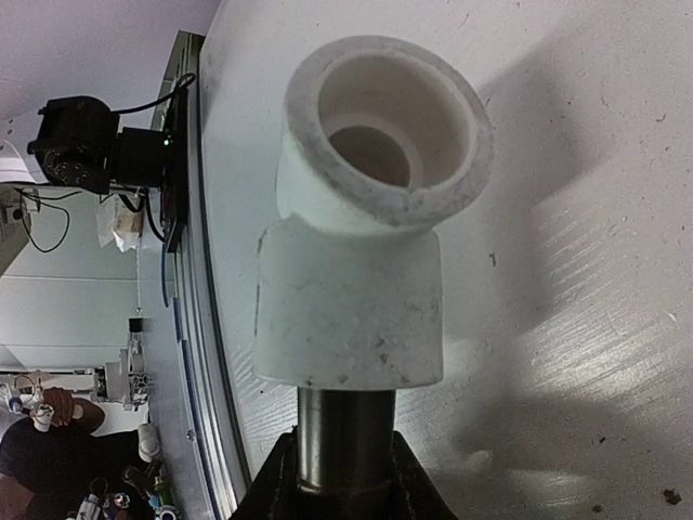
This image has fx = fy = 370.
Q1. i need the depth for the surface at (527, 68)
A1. 7.8 centimetres

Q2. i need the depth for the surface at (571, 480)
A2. 6.4 centimetres

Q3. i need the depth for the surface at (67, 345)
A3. 192.0 centimetres

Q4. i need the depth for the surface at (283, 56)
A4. 19.9 centimetres

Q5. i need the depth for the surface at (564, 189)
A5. 7.2 centimetres

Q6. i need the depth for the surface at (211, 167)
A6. 30.4 centimetres

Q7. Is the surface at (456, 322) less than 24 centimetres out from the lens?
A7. Yes

